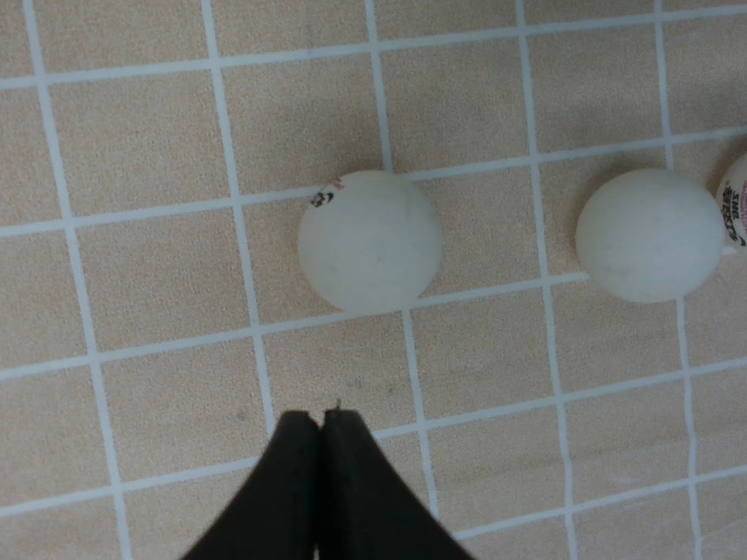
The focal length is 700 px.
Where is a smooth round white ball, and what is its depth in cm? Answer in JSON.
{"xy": [650, 232], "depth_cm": 19.4}
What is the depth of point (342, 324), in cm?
21.4
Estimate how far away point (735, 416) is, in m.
0.24
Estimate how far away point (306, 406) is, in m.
0.21
